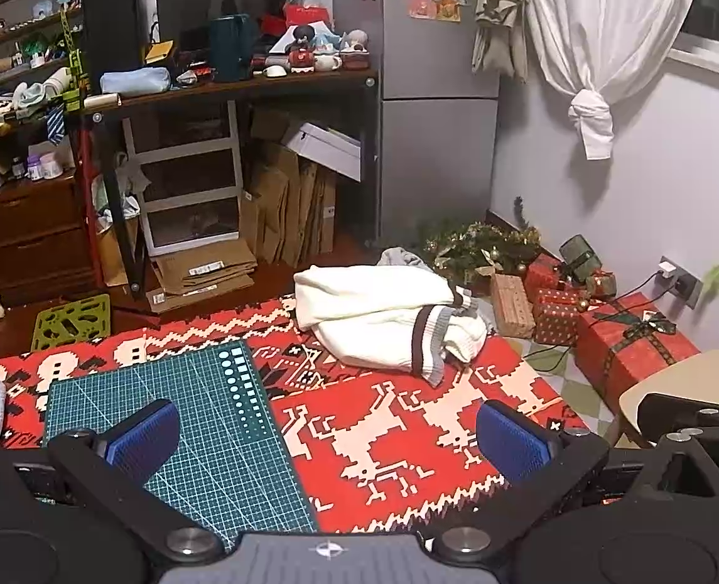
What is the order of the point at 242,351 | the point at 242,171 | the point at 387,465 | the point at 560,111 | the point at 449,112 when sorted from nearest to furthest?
the point at 387,465 → the point at 242,351 → the point at 560,111 → the point at 449,112 → the point at 242,171

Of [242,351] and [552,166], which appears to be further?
[552,166]

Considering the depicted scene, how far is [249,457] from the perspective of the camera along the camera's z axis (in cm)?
47.9

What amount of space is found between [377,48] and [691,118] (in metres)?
1.037

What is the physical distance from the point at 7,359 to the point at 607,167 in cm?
165.9

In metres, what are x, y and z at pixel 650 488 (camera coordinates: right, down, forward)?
(0.055, 0.037, 0.070)

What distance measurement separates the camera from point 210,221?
188.6 centimetres

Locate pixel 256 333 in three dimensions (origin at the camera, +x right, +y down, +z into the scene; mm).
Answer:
(-149, 61, 664)

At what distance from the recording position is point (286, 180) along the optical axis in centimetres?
166.8

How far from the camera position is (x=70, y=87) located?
1.315m

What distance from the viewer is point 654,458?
0.082 meters

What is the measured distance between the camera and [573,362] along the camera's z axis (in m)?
1.371

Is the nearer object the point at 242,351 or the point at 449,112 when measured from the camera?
the point at 242,351

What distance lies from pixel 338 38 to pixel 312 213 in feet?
2.164

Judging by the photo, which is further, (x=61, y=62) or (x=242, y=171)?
(x=242, y=171)

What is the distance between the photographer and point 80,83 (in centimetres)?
131.2

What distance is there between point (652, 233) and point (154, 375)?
1.402m

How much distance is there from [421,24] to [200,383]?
4.566 feet

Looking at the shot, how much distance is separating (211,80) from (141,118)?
1.325 feet

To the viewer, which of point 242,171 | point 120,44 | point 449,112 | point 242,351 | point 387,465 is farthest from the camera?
point 242,171

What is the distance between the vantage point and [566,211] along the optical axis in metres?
1.581

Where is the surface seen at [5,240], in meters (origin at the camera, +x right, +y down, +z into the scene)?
(-1.335, -0.199, 1.391)

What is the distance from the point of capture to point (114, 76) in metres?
1.212
